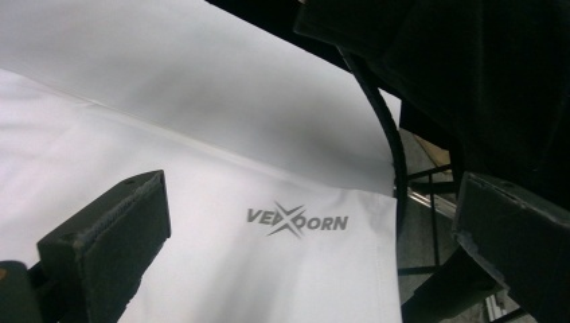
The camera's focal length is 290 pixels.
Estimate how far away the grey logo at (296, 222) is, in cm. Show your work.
Physical size ≈ 2.1 cm
Edges: (296, 236), (298, 206)
Size in pixels = √((298 - 296)² + (236 - 206)²) = 30 px
Depth = focal length · physical size / size in pixels = 290 · 2.1 / 30 = 20.3 cm
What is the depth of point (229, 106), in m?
0.238
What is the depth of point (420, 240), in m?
1.116
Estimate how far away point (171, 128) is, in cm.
20.4
